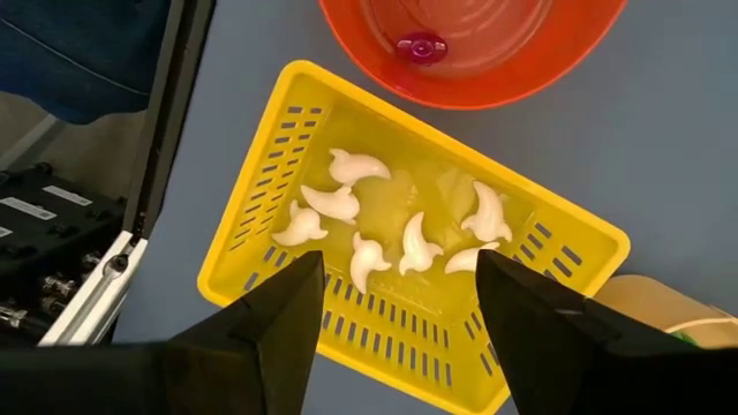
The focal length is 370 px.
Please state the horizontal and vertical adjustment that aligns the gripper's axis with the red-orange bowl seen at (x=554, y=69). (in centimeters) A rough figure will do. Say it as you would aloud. Right six centimetres and up five centimetres.
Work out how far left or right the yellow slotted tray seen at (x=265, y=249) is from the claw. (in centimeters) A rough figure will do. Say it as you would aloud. Left seven centimetres.
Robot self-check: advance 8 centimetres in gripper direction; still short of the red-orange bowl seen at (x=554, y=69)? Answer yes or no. No.
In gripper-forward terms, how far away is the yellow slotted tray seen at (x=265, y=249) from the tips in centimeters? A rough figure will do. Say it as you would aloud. Nine centimetres.
